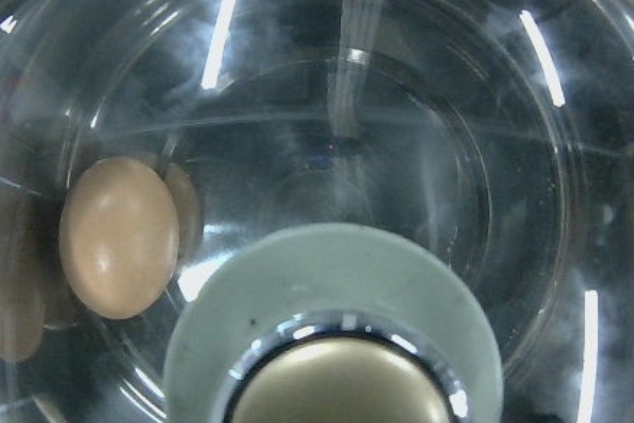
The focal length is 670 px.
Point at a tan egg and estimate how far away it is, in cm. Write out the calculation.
Position in the image: (117, 227)
Endpoints: (119, 158), (119, 318)
Size in pixels = 318 - 158 = 160 px
Actual size ≈ 5.6 cm
Distance from the camera = focal length * actual size / size in pixels = 670 * 5.6 / 160 = 23.4 cm
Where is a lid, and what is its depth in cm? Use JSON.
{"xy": [384, 45], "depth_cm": 25.3}
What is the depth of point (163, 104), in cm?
25.4
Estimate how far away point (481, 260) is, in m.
0.265
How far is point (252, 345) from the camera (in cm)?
13.3
